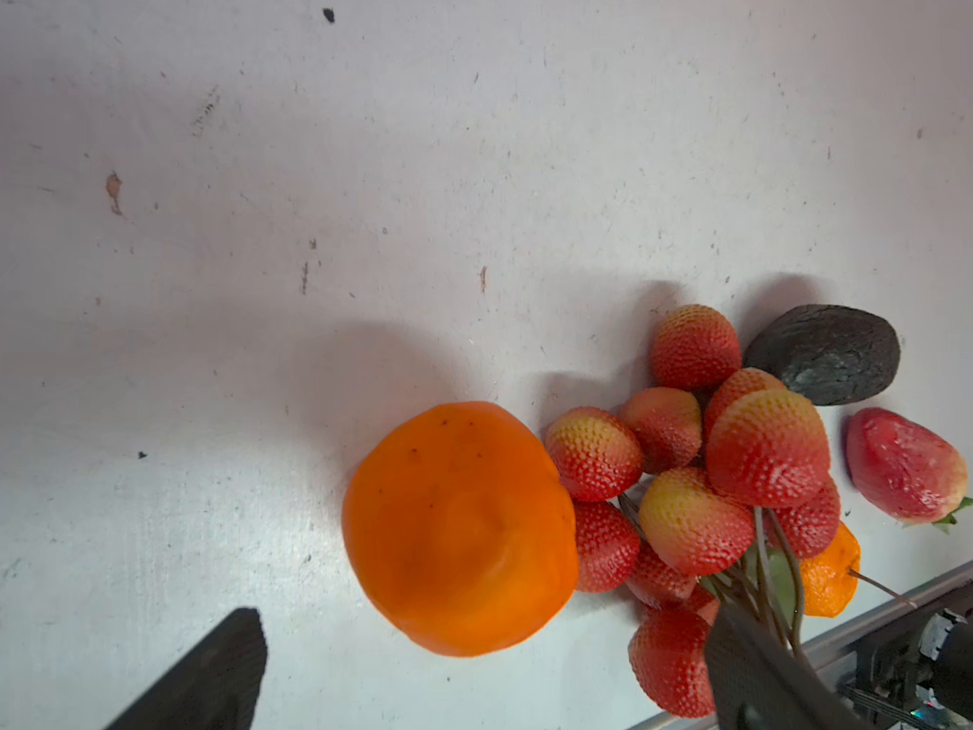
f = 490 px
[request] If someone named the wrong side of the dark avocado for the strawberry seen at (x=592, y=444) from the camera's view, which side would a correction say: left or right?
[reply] Left
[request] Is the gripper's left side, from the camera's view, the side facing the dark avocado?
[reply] No
